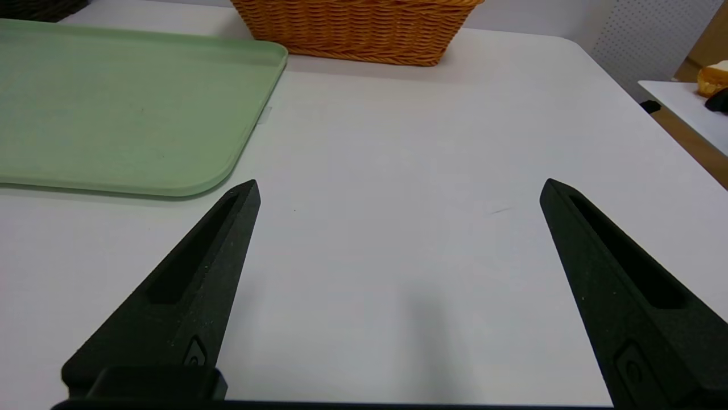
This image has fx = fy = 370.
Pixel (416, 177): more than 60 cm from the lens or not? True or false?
false
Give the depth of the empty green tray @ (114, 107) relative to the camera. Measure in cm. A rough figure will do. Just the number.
32
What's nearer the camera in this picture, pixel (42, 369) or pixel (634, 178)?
pixel (42, 369)
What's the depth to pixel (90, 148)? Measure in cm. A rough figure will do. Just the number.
28
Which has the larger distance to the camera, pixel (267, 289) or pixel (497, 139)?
pixel (497, 139)
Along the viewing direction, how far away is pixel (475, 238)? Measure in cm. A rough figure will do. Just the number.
24
